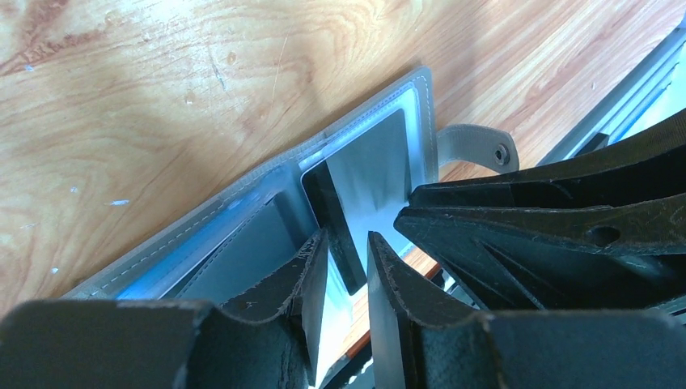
Relative to the camera, the spot at (x=359, y=301) sits at a depth of 0.198 m.
In terms of distance to the camera, between the spot at (x=190, y=102) and the spot at (x=465, y=279) the larger belongs to the spot at (x=465, y=279).
Of the pair the spot at (x=205, y=335) and the spot at (x=236, y=179), the one farther out is the spot at (x=236, y=179).
